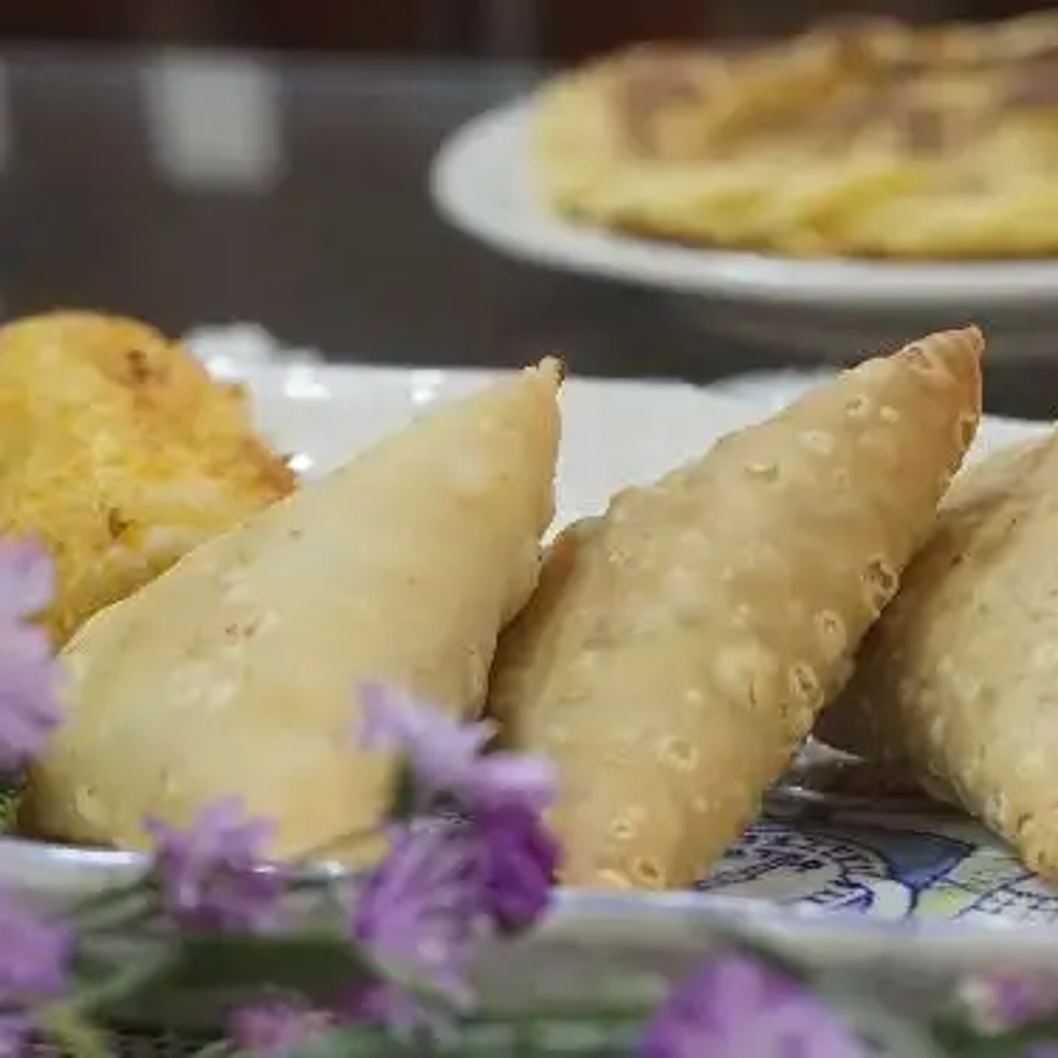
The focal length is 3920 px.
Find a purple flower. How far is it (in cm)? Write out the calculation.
Pixel: (424, 912)
Opposite edges: (413, 1025), (430, 822)
Apparent size = √((430 − 413)² + (1025 − 822)²) = 204 px
Actual size ≈ 3.0 cm
Depth = focal length × actual size ÷ apparent size = 3920 × 3.0 ÷ 204 = 57.6 cm
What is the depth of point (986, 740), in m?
0.781
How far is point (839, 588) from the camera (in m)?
0.795
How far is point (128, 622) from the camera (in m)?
0.775
